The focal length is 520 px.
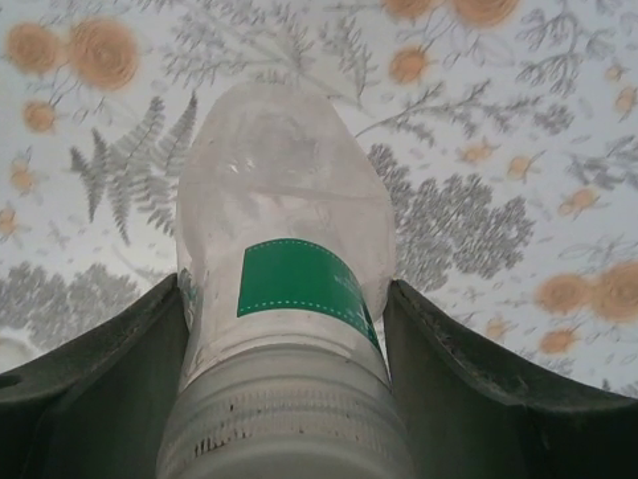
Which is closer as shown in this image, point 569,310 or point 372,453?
point 372,453

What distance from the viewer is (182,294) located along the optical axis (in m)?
0.13

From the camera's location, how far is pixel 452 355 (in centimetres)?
9.0

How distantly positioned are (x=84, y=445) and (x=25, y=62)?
11.51 inches

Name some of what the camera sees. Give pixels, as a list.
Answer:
- slim clear bottle [282, 196]

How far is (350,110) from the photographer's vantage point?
0.30 metres

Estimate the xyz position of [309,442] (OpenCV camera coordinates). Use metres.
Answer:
(-0.002, 0.031, 0.079)

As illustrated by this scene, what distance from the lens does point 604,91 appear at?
0.994 ft

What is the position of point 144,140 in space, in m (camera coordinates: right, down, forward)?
(-0.106, -0.060, 0.311)

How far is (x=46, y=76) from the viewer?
294mm

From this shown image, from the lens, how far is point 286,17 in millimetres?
283

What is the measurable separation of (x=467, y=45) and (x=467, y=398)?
259 millimetres

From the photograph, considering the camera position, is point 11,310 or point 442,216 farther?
point 11,310

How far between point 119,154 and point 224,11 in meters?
0.11

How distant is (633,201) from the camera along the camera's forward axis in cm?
33.1

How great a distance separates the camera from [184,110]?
30.3 cm

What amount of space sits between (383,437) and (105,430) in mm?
44

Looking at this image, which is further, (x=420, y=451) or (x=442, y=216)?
(x=442, y=216)
